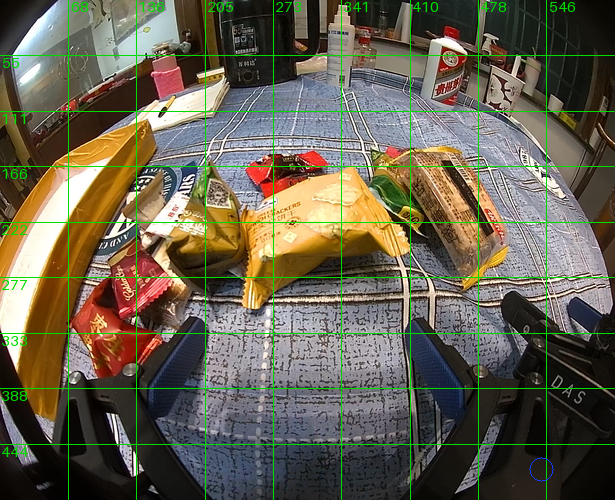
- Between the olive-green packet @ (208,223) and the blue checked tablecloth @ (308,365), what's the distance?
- 77 millimeters.
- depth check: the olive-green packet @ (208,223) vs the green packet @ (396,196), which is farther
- The green packet.
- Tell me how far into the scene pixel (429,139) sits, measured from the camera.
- 231 millimeters.
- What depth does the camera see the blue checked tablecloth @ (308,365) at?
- 99 millimeters.
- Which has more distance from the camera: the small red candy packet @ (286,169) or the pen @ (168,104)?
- The pen.
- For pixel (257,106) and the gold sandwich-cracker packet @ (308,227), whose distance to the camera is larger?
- Pixel (257,106).
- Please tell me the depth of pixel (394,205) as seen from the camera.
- 135 millimeters.
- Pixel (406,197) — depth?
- 138 millimeters.
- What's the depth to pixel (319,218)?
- 102 millimeters.
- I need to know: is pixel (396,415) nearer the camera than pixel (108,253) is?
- Yes.
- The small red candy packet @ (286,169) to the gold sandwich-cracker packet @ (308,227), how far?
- 89 millimeters.
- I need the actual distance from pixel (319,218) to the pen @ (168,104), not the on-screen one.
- 446 millimeters.
